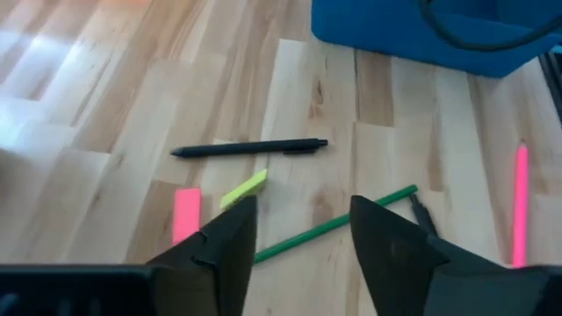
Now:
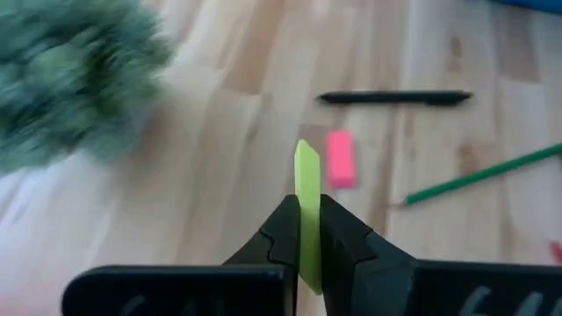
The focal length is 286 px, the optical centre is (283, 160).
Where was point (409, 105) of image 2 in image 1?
[267, 155]
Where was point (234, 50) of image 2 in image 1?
[93, 105]
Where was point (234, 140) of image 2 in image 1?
[77, 203]
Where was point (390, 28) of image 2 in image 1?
[257, 76]
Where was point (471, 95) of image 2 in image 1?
[327, 142]
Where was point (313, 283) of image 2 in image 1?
on the gripper
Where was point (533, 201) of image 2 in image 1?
hidden
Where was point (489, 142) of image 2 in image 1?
[344, 189]
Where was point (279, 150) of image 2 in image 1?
[125, 212]
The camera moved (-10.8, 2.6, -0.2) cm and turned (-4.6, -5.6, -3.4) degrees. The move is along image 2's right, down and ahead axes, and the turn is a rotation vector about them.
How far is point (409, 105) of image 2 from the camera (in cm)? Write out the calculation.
Match in image 1: (267, 155)
Lens distortion: small
Corrected for the turn = (267, 155) rotated by (4.6, 5.6, 3.4) degrees = (296, 132)
Shift in x = 296 - 409 = -113 px
Pixels from centre = 296 - 283 = 13 px
Depth = (focal length * move right - pixels from centre * move ahead) / shift = (286 * (-10.8) - 13 * (-0.2)) / (-113) = (-3088.8 - (-2.6)) / (-113) = -3086.2 / (-113) = 27.3 cm
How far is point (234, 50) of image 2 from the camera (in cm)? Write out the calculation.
Match in image 1: (93, 105)
Lens distortion: small
Corrected for the turn = (93, 105) rotated by (4.6, 5.6, 3.4) degrees = (132, 75)
Shift in x = 132 - 234 = -102 px
Pixels from centre = 132 - 283 = -151 px
Depth = (focal length * move right - pixels from centre * move ahead) / shift = (286 * (-10.8) - (-151) * (-0.2)) / (-102) = (-3088.8 - 30.2) / (-102) = -3119 / (-102) = 30.6 cm
